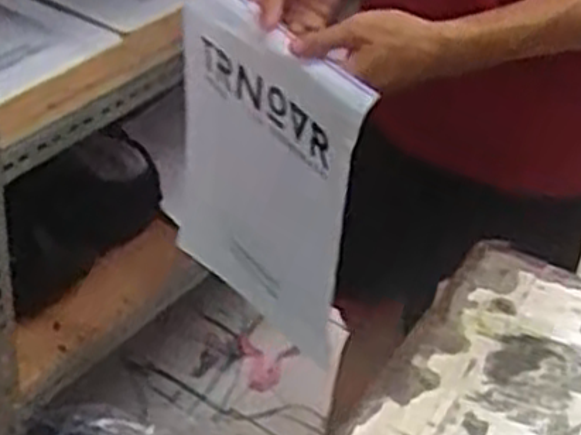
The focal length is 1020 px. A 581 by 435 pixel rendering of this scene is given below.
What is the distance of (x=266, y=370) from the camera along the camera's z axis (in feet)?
5.82

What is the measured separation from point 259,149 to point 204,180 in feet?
0.37

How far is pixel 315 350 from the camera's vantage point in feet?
3.33

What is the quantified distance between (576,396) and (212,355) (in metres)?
1.09

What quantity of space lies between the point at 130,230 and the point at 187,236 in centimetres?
32.0

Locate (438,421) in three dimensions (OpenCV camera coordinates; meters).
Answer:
(0.106, 0.146, 0.740)

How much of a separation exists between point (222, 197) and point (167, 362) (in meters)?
0.82

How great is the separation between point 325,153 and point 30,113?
36.5 cm

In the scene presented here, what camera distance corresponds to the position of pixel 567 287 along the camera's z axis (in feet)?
2.81

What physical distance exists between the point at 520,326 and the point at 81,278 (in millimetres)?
680

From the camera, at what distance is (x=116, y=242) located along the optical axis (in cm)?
136.6

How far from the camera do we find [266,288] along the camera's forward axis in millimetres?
1025

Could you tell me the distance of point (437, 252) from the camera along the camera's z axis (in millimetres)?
1029

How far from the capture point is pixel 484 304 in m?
0.83

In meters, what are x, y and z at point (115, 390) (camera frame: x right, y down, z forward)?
(-0.306, 0.301, 1.782)

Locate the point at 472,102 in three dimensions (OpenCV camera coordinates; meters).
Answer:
(0.171, -0.109, 0.955)

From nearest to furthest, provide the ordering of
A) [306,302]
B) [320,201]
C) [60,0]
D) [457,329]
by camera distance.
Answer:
[457,329] < [320,201] < [306,302] < [60,0]

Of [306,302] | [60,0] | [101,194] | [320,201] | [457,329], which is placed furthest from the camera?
[101,194]

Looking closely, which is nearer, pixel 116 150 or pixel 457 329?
pixel 457 329

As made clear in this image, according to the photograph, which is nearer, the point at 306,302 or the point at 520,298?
the point at 520,298

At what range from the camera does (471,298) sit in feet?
2.72

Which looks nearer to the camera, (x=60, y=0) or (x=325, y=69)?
(x=325, y=69)

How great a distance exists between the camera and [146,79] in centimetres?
115.3
